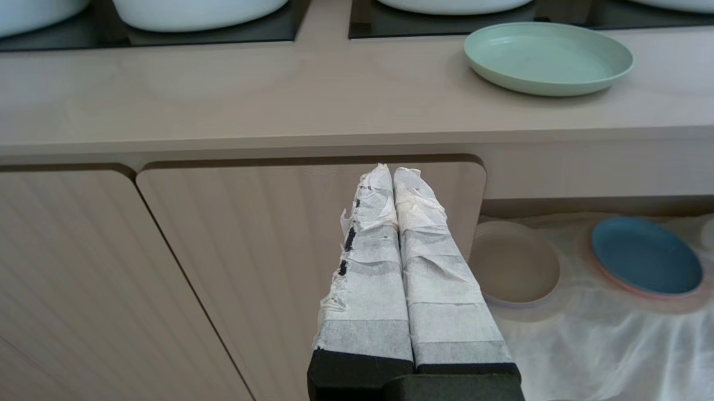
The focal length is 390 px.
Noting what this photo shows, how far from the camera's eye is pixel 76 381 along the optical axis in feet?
2.695

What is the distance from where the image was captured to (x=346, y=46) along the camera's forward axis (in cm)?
57.8

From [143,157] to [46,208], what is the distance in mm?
167

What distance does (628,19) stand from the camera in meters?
0.616

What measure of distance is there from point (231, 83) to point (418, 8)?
0.342 metres

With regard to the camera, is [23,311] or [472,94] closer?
[472,94]

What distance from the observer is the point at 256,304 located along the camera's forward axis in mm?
600

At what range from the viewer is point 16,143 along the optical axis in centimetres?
44.1

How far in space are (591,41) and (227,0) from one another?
21.26 inches

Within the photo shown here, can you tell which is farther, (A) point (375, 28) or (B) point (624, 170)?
(A) point (375, 28)

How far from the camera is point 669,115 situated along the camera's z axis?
0.405 meters

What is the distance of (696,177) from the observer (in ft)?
1.415

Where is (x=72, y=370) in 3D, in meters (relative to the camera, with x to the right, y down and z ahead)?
(-0.575, 0.345, 0.786)

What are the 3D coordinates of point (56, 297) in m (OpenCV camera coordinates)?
(-0.475, 0.154, 0.616)

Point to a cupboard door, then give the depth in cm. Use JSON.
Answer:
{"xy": [243, 255], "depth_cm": 52.7}

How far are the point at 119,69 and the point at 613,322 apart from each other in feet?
2.970

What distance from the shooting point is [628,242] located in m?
0.787
